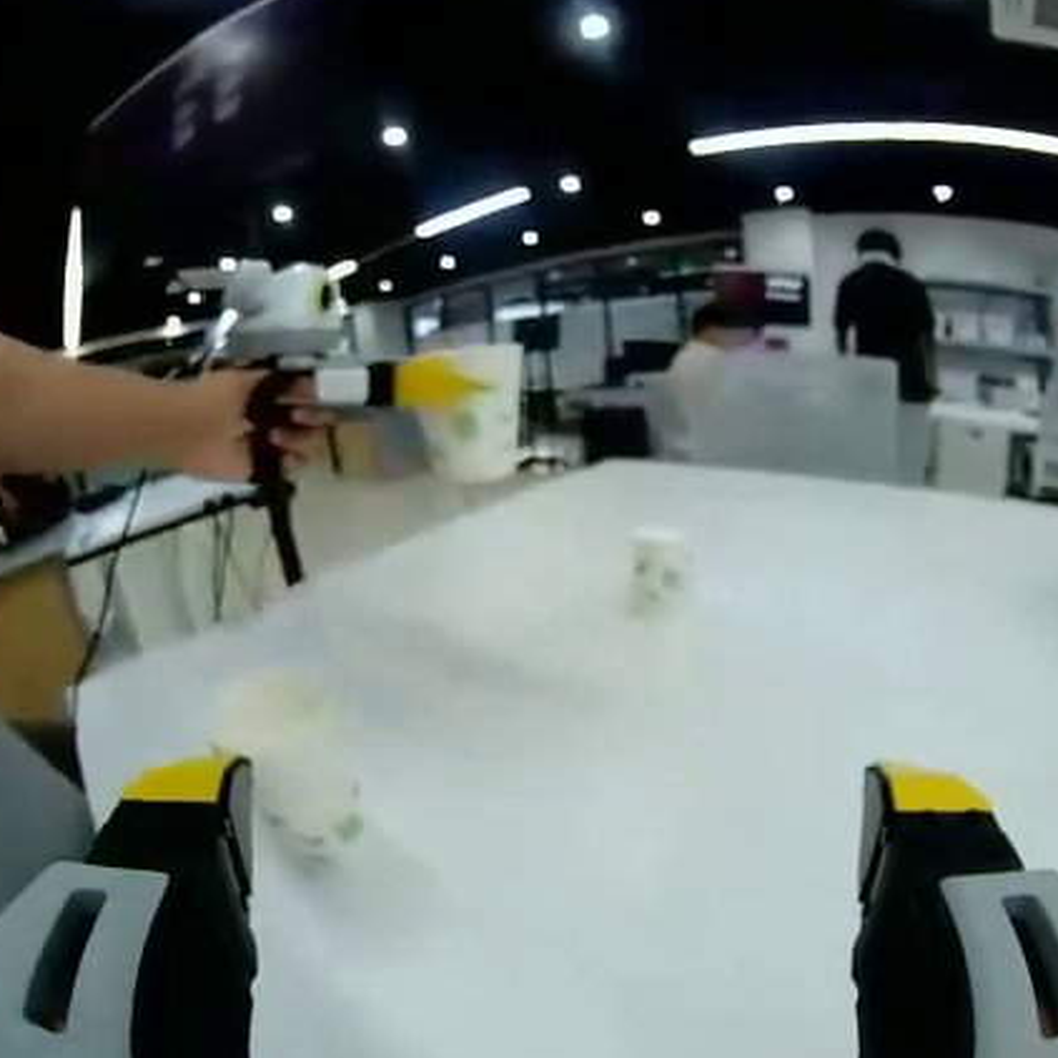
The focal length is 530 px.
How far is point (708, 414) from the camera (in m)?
1.16
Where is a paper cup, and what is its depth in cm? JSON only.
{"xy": [470, 437], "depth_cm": 31.6}
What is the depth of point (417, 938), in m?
0.20
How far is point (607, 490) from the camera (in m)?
1.02
